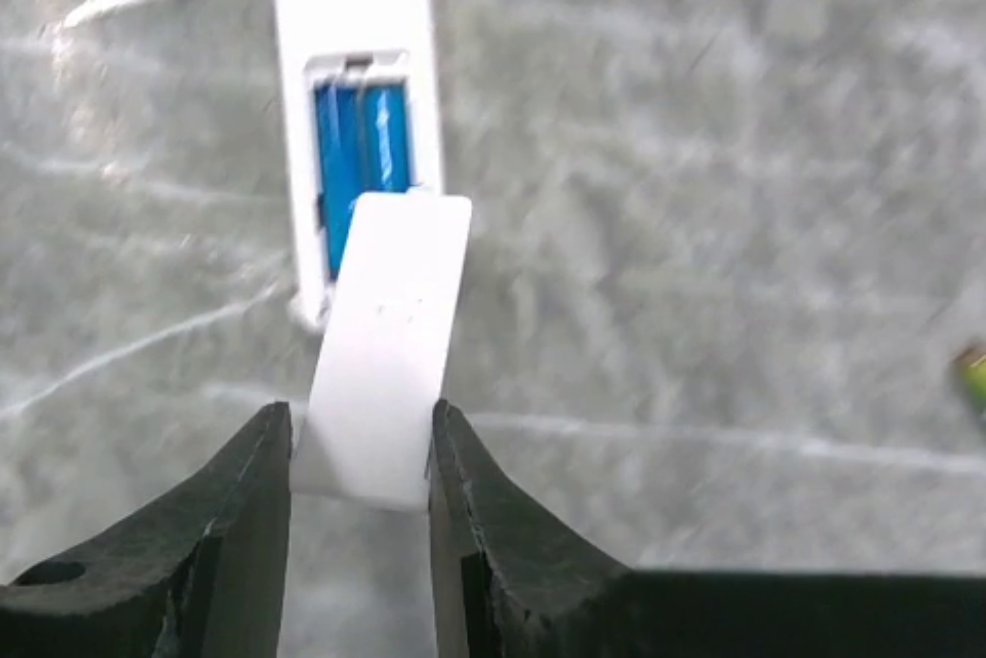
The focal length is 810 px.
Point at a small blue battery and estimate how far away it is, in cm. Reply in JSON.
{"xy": [361, 117], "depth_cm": 18.3}
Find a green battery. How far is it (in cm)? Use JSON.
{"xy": [984, 372], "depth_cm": 21.2}
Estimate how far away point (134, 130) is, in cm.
19.8
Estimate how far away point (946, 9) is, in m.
0.21
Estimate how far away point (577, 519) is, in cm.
21.8
